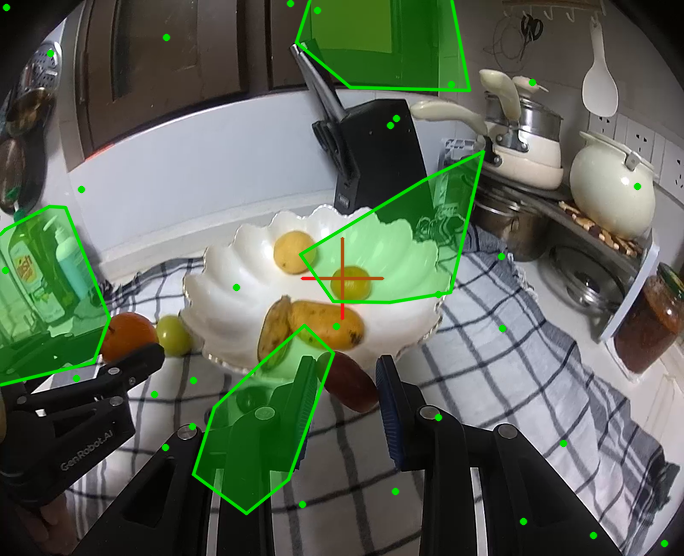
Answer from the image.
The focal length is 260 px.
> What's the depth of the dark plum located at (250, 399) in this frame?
20.6 centimetres
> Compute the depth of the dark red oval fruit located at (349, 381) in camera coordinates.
11.2 centimetres
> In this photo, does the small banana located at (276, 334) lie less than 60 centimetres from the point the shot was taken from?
Yes
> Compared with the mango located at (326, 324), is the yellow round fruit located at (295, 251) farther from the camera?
Yes
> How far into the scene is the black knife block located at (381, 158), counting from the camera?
33.2 centimetres
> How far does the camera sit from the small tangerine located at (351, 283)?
29.3 centimetres
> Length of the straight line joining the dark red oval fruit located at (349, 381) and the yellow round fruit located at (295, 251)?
24.1 centimetres
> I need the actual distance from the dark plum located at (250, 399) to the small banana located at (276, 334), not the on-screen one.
6.8 centimetres
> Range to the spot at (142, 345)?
12.7 centimetres
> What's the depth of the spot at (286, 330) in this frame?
25.4 centimetres
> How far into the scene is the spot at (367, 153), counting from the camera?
32.1 centimetres
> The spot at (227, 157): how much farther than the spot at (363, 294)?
6.9 centimetres
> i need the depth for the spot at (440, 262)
38.4 centimetres
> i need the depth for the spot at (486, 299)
31.7 centimetres
